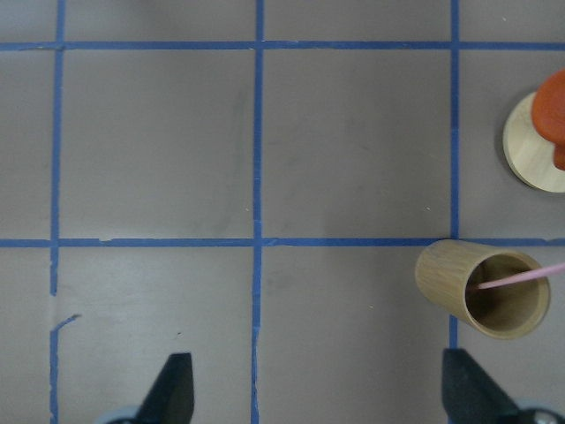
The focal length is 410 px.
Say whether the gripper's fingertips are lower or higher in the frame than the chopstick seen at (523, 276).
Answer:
The gripper's fingertips are lower in the frame.
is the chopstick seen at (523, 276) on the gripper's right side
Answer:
Yes
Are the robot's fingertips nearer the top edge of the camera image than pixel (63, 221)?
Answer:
No.
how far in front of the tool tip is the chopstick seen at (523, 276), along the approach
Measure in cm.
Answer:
Projected onto the approach axis, the distance from the fingertips to the chopstick seen at (523, 276) comes to 22.0 cm.
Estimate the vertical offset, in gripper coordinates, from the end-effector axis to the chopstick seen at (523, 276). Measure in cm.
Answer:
The gripper's vertical error to the chopstick seen at (523, 276), expressed in its own frame, is 2.6 cm down.
